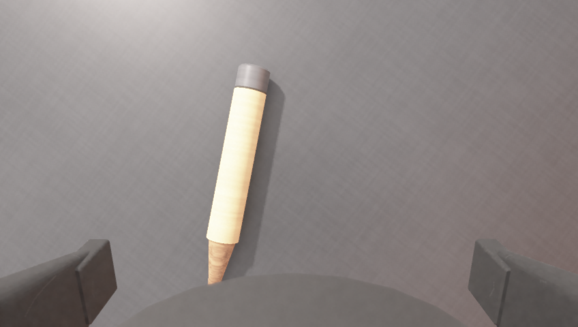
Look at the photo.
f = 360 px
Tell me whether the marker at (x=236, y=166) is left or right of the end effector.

Measured against the claw, the marker at (x=236, y=166) lies left.

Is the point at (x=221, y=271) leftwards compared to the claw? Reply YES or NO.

YES

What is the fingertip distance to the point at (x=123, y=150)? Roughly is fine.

Right now, the point at (x=123, y=150) is 12 cm from the gripper tips.

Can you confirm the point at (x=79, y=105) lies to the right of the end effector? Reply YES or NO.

NO

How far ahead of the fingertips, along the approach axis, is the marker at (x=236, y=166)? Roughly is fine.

Ignoring sideways offset, the marker at (x=236, y=166) is ahead of the fingertips along the tool axis by 7 cm.

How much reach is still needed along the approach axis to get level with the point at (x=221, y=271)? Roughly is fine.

For the fingertips to be even with the point at (x=221, y=271), the arm must advance 6 cm.

